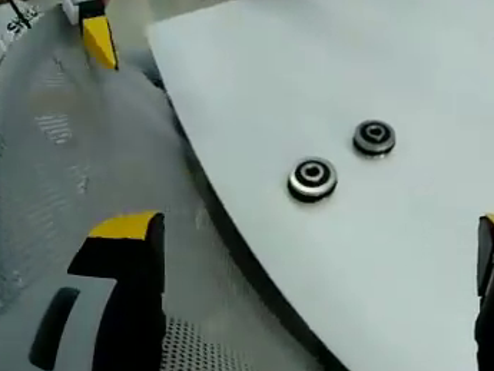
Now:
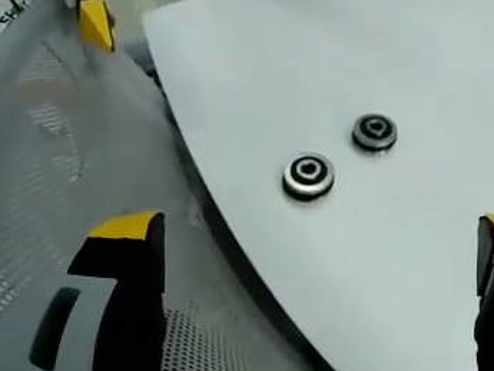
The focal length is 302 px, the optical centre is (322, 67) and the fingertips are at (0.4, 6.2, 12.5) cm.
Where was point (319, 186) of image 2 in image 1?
[323, 188]
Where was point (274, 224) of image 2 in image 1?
[279, 225]
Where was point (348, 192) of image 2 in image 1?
[350, 195]
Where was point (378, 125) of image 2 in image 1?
[377, 130]
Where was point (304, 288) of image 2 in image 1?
[311, 286]
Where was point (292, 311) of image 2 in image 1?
[301, 308]
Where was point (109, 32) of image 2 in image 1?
[112, 51]
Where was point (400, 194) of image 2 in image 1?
[399, 194]
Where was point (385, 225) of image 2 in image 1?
[387, 224]
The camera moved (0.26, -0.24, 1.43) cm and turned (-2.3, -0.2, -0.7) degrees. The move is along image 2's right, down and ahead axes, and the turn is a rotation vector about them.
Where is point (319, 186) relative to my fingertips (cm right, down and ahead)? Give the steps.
In image 1: (323, 188)
Lens distortion: too large to triangulate
Depth by eye ≈ 23.2 cm
Right of the camera ≈ -0.2 cm
Down from the camera ≈ 9.7 cm
Offset = (right, down, depth) - fingertips = (-0.2, 9.7, 23.2) - (0.4, 6.2, 12.5) = (-0.6, 3.5, 10.7) cm
Between the fingers? no
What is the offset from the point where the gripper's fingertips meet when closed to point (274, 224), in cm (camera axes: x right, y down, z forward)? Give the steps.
In image 1: (279, 225)
Lens distortion: too large to triangulate
Depth by eye ≈ 21.8 cm
Right of the camera ≈ -3.9 cm
Down from the camera ≈ 12.6 cm
Offset = (right, down, depth) - fingertips = (-3.9, 12.6, 21.8) - (0.4, 6.2, 12.5) = (-4.3, 6.4, 9.3) cm
Between the fingers? no
